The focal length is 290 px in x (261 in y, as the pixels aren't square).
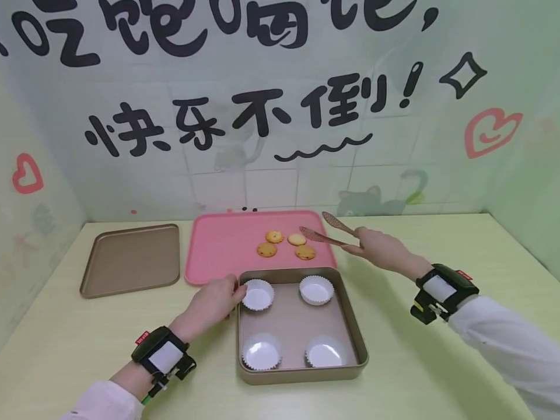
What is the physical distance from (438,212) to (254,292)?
534mm

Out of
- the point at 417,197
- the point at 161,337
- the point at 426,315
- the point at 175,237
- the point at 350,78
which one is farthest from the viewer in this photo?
the point at 417,197

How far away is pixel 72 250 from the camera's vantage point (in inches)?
23.71

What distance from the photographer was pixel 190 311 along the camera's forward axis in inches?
16.07

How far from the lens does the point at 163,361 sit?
339 millimetres

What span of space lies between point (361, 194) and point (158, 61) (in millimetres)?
523

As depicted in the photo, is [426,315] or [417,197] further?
[417,197]

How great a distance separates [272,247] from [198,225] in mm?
194

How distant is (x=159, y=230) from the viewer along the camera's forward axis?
663 millimetres

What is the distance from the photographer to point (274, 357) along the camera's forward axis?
44.2 centimetres

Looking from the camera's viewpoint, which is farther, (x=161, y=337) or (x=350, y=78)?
(x=350, y=78)

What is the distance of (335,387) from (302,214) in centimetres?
39.9

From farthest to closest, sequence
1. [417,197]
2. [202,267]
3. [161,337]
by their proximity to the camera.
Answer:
[417,197]
[202,267]
[161,337]

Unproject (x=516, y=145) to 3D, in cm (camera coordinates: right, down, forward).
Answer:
(49.5, -14.9, 64.6)

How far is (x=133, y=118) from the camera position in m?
0.520

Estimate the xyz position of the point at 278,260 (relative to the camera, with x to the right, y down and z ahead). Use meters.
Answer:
(-0.005, 0.117, 0.604)

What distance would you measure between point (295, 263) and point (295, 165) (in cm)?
23.6

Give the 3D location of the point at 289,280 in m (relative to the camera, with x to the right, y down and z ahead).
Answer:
(0.018, 0.149, 0.559)

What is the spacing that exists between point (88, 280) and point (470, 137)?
0.833 metres

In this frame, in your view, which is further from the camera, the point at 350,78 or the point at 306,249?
the point at 306,249

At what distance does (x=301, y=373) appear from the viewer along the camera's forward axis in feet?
1.363

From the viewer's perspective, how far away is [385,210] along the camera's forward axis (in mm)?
751

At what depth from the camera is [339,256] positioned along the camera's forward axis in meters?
0.626
